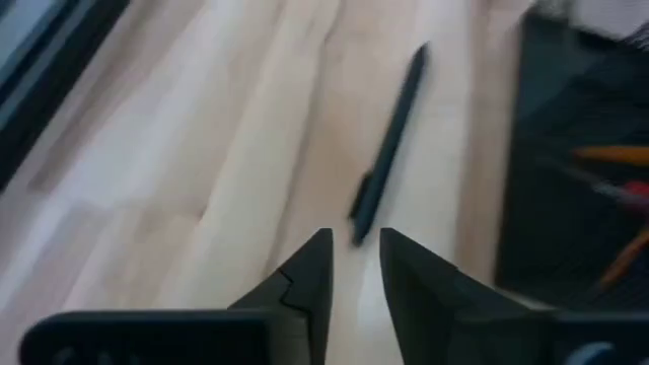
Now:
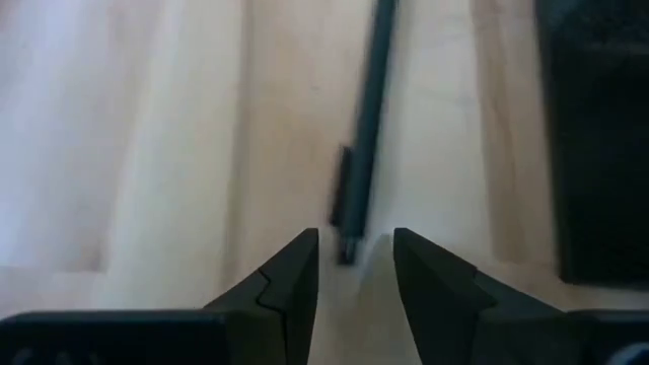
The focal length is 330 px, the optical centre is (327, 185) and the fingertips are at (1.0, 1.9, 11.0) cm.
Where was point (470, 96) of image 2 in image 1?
[455, 156]
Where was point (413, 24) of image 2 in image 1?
[427, 100]
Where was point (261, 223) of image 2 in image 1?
[304, 216]
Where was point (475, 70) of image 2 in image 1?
[462, 140]
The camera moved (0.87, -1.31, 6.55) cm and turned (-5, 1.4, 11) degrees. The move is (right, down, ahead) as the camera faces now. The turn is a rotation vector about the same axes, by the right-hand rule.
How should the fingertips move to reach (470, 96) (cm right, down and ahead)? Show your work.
In image 1: (455, 156)
Lens distortion: small
Corrected for the turn = (455, 156) rotated by (5, -1.4, -11) degrees = (437, 104)
Shift in x = 437 - 470 = -33 px
Pixels from centre = 437 - 327 = 110 px
Depth = (focal length * move right - pixels from centre * move ahead) / shift = (330 * 0.87 - 110 * 6.55) / (-33) = (287.1 - 720.5) / (-33) = -433.4 / (-33) = 13.1 cm
Right of the camera = (x - centre x) * depth / focal length = (470 - 327) * 13.1 / 330 = 5.7 cm
Down from the camera = (y - centre y) * depth / focal length = (96 - 185) * 13.1 / 330 = -3.5 cm
From the fingertips = (right, down, depth) - fingertips = (5.7, -3.5, 13.1) - (1.0, 1.9, 11.0) = (4.7, -5.4, 2.1) cm
Is that point where the fingertips would close? no
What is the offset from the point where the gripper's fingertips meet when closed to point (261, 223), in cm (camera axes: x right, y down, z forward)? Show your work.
In image 1: (304, 216)
Lens distortion: small
Corrected for the turn = (304, 216) rotated by (5, -1.4, -11) degrees = (300, 192)
Shift in x = 300 - 261 = 39 px
Pixels from centre = 300 - 327 = -27 px
Depth = (focal length * move right - pixels from centre * move ahead) / shift = (330 * 0.87 - (-27) * 6.55) / 39 = (287.1 - (-176.85)) / 39 = 463.95 / 39 = 11.9 cm
Right of the camera = (x - centre x) * depth / focal length = (261 - 327) * 11.9 / 330 = -2.4 cm
Down from the camera = (y - centre y) * depth / focal length = (223 - 185) * 11.9 / 330 = 1.4 cm
From the fingertips = (right, down, depth) - fingertips = (-2.4, 1.4, 11.9) - (1.0, 1.9, 11.0) = (-3.4, -0.5, 0.9) cm
Is that point where the fingertips would close? maybe
